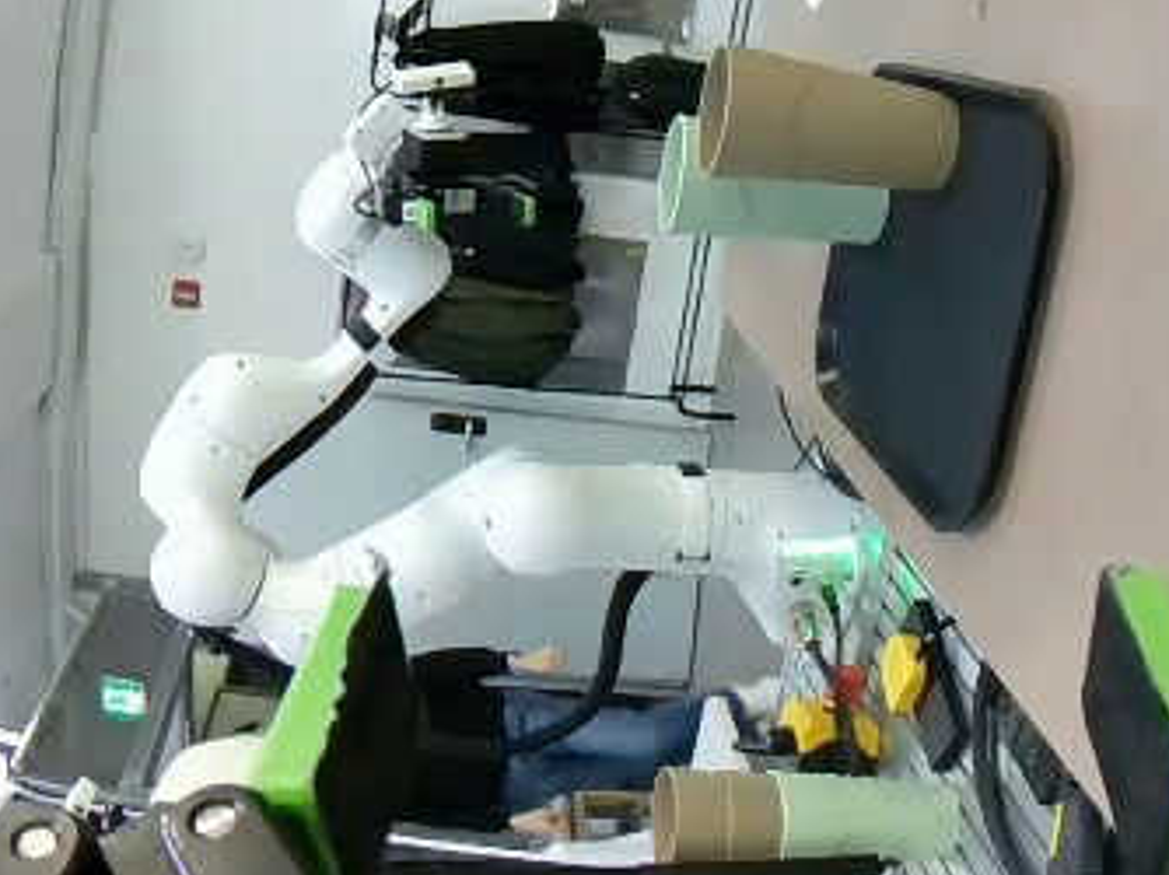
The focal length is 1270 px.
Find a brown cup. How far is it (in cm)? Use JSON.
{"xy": [785, 120], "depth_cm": 76.9}
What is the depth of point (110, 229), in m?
4.394
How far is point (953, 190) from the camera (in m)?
0.796
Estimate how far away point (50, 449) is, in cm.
431.4
